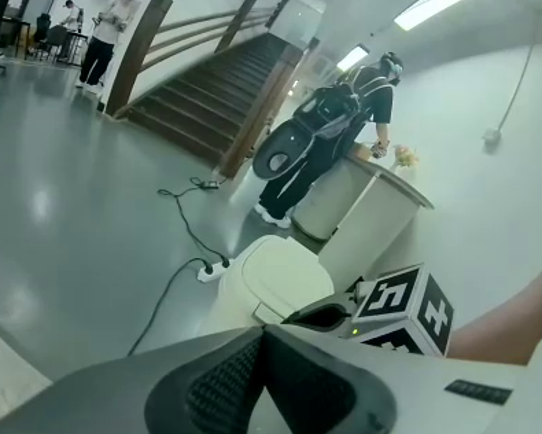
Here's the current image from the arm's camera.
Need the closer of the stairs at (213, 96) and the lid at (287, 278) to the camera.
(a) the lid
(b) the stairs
a
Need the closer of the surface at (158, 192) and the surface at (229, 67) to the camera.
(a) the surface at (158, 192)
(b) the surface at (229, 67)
a
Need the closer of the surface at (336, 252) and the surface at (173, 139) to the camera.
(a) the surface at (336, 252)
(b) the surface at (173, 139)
a
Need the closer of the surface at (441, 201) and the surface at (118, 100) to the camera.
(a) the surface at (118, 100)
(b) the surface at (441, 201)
b
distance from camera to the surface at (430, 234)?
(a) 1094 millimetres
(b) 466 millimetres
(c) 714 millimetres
a
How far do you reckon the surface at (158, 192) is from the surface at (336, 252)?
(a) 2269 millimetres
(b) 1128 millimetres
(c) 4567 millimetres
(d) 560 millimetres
b
